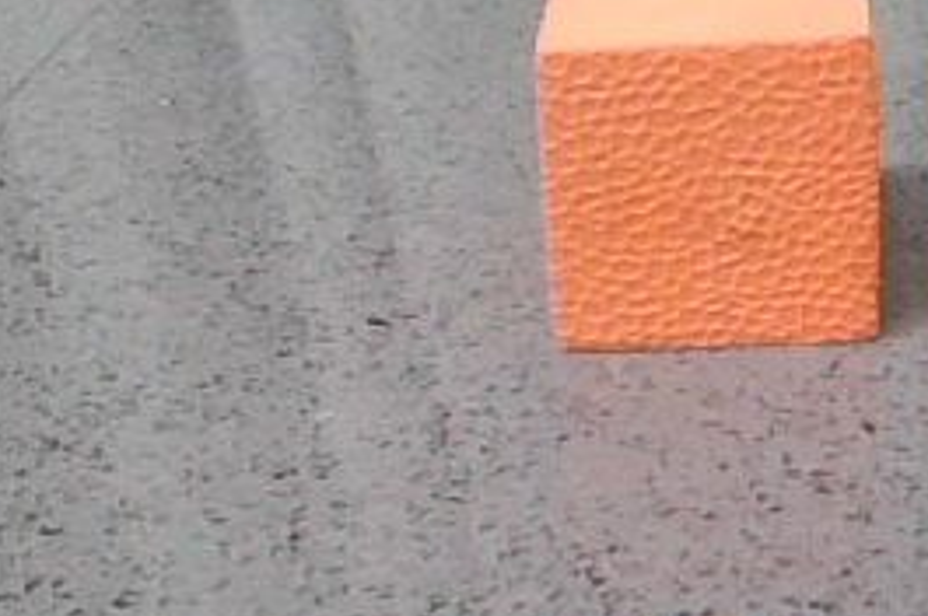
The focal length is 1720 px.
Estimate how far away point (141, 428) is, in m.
0.305
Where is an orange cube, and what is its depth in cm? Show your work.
Pixel: (702, 61)
Endpoints: (544, 148), (877, 134)
Size in pixels = √((877 - 544)² + (148 - 134)²) = 333 px
Physical size ≈ 5.8 cm
Depth = focal length × physical size / size in pixels = 1720 × 5.8 / 333 = 30.0 cm
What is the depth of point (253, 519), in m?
0.279
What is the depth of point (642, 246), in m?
0.310
